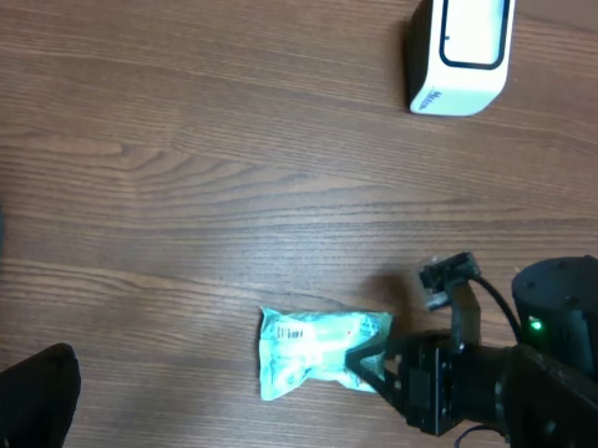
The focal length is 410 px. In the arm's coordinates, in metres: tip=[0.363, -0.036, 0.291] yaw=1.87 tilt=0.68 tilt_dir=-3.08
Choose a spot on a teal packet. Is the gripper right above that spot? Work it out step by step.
Teal packet: pixel (305, 341)
Going straight down, the gripper lands at: (223, 322)
Error right in the picture ~ 0.079 m
Error up in the picture ~ -0.017 m
Picture right, in the arm's axes = (cos(yaw), sin(yaw)) = (cos(1.87), sin(1.87)) = (-0.295, 0.956)
Picture up, in the arm's axes = (-sin(yaw), cos(yaw)) = (-0.956, -0.295)
Move = error right * picture right + error up * picture up = 0.079 * (-0.295, 0.956) + (-0.017) * (-0.956, -0.295) = (-0.007, 0.081) m
New position = tip + move = (0.363, -0.036) + (-0.007, 0.081) = (0.356, 0.045) m
Length of the move = sqrt((-0.007)**2 + 0.081**2) = 0.081 m
Lined up (within 0.02 m)? 0.081 >= 0.02, so no
